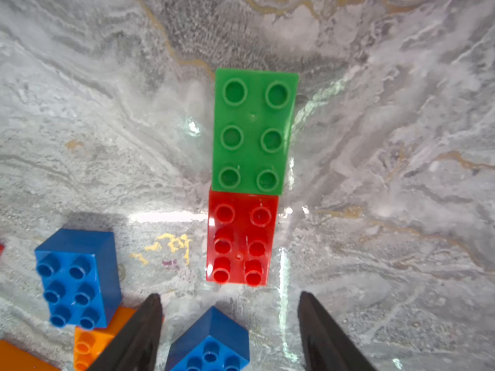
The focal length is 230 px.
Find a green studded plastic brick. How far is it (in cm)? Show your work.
Position in the image: (256, 96)
Endpoints: (214, 129), (290, 134)
Apparent span = √((290 − 214)² + (134 − 129)²) = 76 px
Actual span ≈ 3.0 cm
Distance from the camera = focal length × actual span ÷ apparent span = 230 × 3.0 ÷ 76 = 9.1 cm
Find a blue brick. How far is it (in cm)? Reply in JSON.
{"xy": [75, 257], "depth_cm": 11.9}
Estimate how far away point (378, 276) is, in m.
0.139
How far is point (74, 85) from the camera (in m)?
0.109
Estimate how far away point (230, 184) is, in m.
0.097
